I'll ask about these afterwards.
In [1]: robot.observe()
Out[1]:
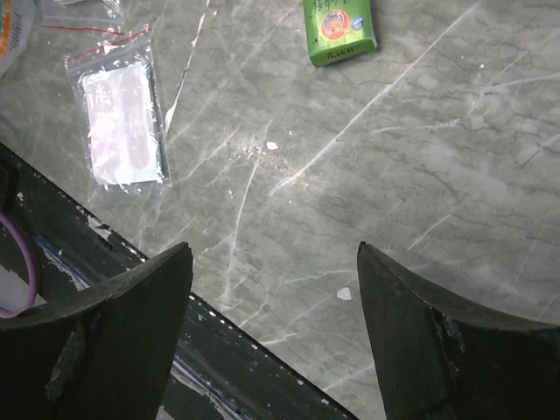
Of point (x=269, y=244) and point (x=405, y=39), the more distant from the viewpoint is point (x=269, y=244).
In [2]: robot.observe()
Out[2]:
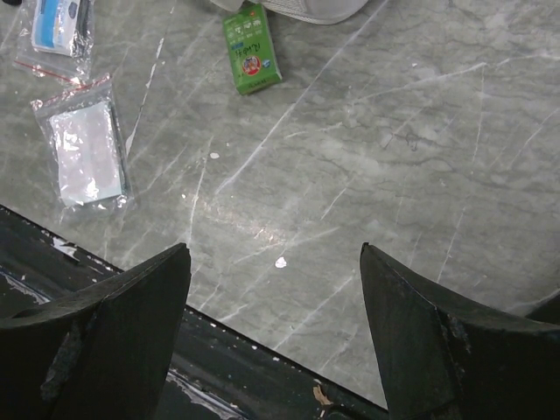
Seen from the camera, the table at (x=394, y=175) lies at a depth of 26 centimeters.
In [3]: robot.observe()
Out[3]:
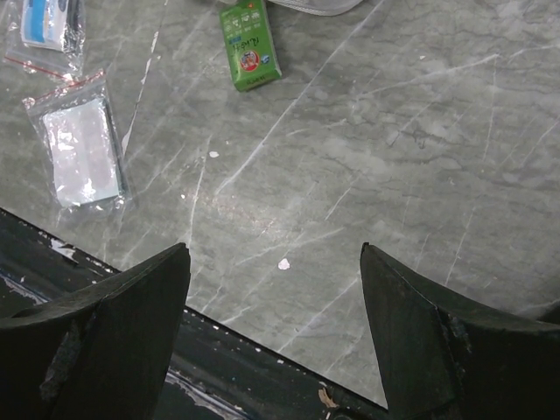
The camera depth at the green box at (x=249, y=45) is 25 centimeters.
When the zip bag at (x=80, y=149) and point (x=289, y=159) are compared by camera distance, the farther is the zip bag at (x=80, y=149).
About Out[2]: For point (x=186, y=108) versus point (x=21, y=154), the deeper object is point (x=21, y=154).
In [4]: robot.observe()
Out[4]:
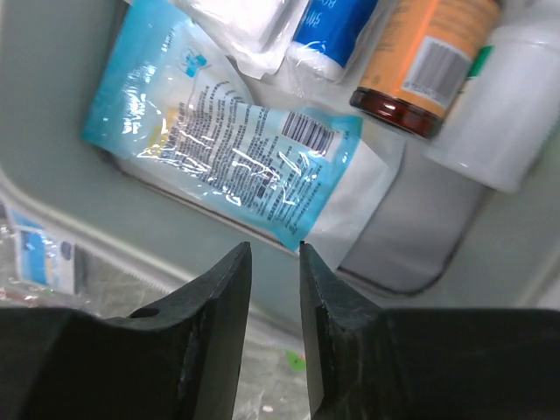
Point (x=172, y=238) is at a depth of 18 centimeters.
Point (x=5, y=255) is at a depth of 28 centimeters.
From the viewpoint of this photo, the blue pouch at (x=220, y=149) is 20 centimeters away.
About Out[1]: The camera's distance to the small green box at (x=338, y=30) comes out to 18 centimeters.
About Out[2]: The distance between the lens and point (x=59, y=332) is 6 centimeters.
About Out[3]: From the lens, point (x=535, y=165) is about 22 centimeters away.
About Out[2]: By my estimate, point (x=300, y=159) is 27 centimeters from the camera.
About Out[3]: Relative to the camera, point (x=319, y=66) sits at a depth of 26 centimeters.
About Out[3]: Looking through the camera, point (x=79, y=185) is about 31 centimeters away.
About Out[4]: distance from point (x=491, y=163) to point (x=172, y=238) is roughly 16 centimeters
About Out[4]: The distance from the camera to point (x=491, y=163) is 15 centimeters.
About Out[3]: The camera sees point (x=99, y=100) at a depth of 31 centimeters.
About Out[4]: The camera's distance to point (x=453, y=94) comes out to 15 centimeters.
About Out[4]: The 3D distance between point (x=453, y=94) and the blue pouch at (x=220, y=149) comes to 12 centimeters.
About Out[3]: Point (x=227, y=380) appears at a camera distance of 30 centimeters.
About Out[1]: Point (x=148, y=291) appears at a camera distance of 10 centimeters.
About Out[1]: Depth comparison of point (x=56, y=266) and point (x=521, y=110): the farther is point (x=56, y=266).
